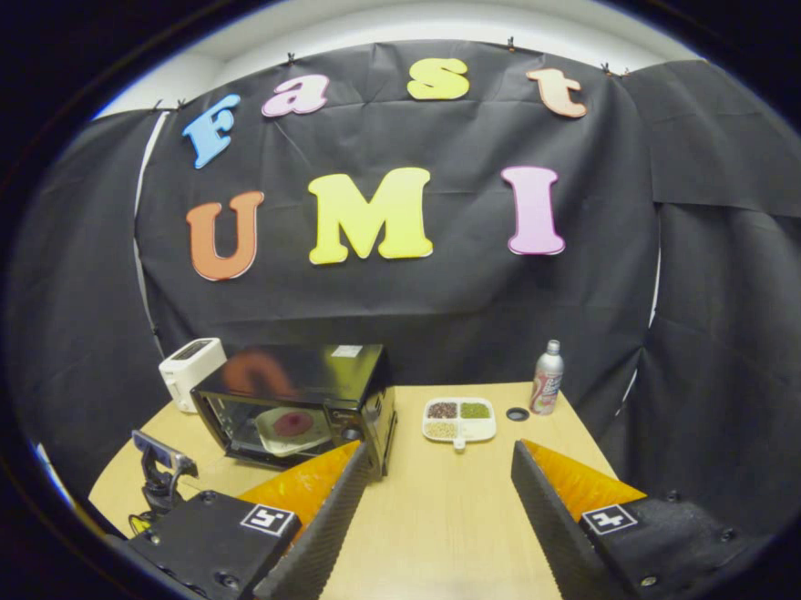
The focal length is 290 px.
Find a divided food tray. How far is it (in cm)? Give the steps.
Pixel: (472, 429)
Opposite edges: (422, 423), (496, 423)
Size in the image = 496 - 422 = 74 px
Real size ~ 15.7 cm
Depth = focal length * real size / size in the image = 290 * 15.7 / 74 = 61.5 cm
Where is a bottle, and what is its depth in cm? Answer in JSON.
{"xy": [549, 367], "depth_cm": 58.5}
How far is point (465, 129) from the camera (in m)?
0.62
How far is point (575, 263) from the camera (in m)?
0.72
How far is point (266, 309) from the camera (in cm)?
72.8
